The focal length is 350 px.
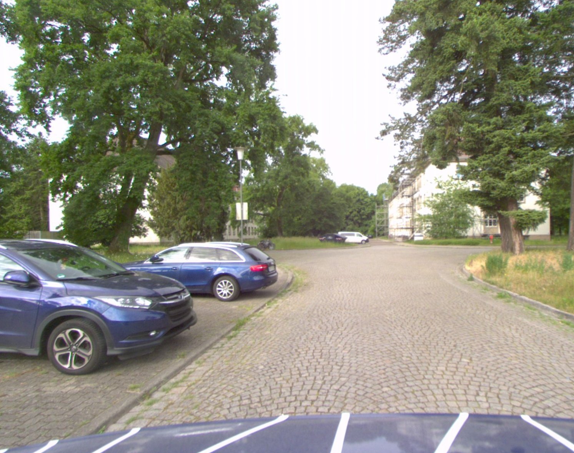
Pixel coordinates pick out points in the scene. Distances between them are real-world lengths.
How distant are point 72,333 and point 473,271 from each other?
12848mm

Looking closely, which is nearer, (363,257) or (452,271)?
(452,271)

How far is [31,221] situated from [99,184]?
4416cm

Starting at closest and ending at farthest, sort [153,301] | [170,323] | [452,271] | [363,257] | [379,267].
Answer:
[153,301] < [170,323] < [452,271] < [379,267] < [363,257]

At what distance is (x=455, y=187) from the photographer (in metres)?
46.8

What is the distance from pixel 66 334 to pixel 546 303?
8.55m

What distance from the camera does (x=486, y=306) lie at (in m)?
7.44

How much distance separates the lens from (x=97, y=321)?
4424mm

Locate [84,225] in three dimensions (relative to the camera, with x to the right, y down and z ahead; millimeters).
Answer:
(-14155, 25, 28411)

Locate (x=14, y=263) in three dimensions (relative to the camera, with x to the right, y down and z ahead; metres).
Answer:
(-3.26, 0.48, 4.97)

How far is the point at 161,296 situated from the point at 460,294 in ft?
25.1

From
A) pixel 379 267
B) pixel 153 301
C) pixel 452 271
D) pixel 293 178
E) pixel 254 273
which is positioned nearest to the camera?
pixel 153 301

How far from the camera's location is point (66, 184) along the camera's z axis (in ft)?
96.5

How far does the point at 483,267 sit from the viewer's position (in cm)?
1239

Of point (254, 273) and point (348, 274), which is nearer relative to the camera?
point (254, 273)

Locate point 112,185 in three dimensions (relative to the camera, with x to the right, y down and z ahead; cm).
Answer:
(-988, -238, 2287)

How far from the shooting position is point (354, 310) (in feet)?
25.2

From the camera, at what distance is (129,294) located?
16.5ft

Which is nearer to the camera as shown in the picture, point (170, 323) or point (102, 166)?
point (170, 323)

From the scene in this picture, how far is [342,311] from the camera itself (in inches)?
299

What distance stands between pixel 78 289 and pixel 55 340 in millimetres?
705

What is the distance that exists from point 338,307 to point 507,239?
42.0 feet

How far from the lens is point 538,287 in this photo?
26.4 feet
